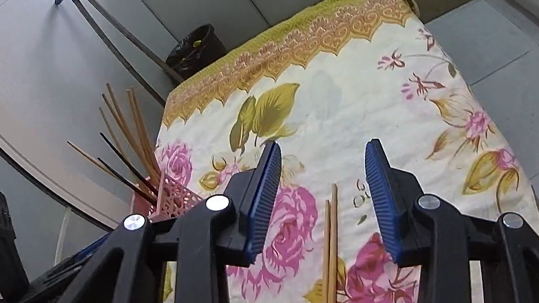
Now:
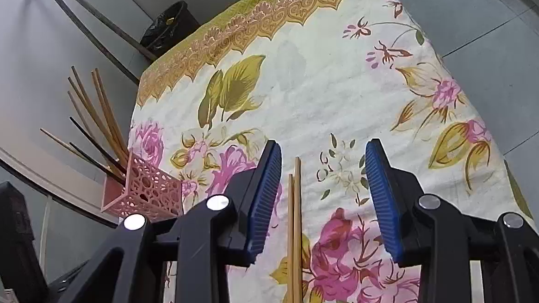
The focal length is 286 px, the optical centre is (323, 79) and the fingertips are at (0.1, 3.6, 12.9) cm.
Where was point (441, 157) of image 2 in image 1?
[473, 184]
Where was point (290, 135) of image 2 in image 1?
[326, 162]
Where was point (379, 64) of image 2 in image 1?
[414, 95]
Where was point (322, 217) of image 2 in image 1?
[359, 241]
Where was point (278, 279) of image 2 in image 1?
[311, 300]
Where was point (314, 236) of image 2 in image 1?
[350, 259]
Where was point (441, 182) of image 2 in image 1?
[474, 207]
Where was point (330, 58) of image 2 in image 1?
[365, 88]
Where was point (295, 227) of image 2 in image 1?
[331, 251]
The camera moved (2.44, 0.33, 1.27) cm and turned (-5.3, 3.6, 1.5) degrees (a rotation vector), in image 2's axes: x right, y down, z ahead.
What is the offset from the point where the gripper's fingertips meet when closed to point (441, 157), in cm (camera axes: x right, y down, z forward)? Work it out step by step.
In image 1: (473, 184)
Lens distortion: too large to triangulate
Depth ≈ 24.1 cm
Right of the camera ≈ 10.9 cm
Down from the camera ≈ 7.2 cm
From the fingertips = (right, down, depth) − fingertips = (10.9, 7.2, 24.1) − (0.1, 3.6, 12.9) = (10.8, 3.6, 11.2) cm
Would closing now pinch that exact spot? no
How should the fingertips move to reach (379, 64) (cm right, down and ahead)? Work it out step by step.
In image 1: (414, 95)
Lens distortion: too large to triangulate
Depth ≈ 34.5 cm
Right of the camera ≈ 6.9 cm
Down from the camera ≈ -1.9 cm
From the fingertips = (right, down, depth) − fingertips = (6.9, -1.9, 34.5) − (0.1, 3.6, 12.9) = (6.8, -5.5, 21.6) cm
Would closing now pinch that exact spot? no
